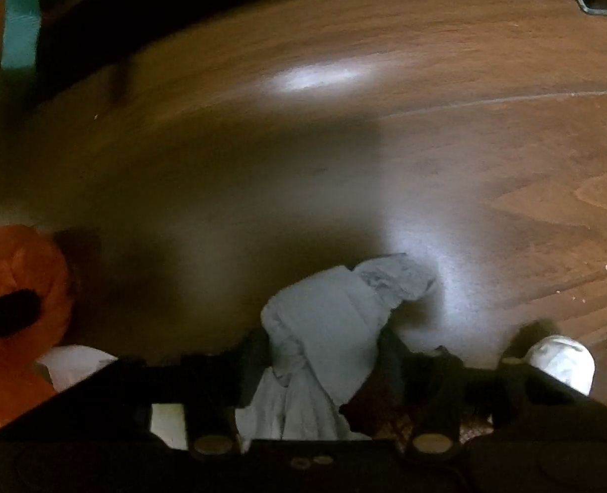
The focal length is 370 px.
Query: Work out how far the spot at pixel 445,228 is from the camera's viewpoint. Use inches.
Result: Around 6.8 in
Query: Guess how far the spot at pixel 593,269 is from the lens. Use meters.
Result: Around 0.162 m
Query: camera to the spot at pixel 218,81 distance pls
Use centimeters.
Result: Around 18.2 cm
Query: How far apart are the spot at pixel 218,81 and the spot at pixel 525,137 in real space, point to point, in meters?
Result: Around 0.167 m
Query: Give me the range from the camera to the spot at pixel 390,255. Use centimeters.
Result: Around 17.2 cm
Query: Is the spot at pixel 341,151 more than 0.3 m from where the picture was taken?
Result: No
